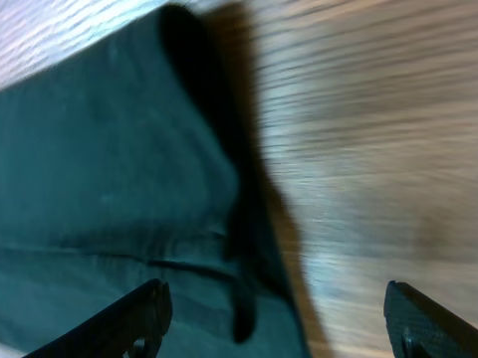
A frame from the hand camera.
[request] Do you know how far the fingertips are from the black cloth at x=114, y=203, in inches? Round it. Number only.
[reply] 4
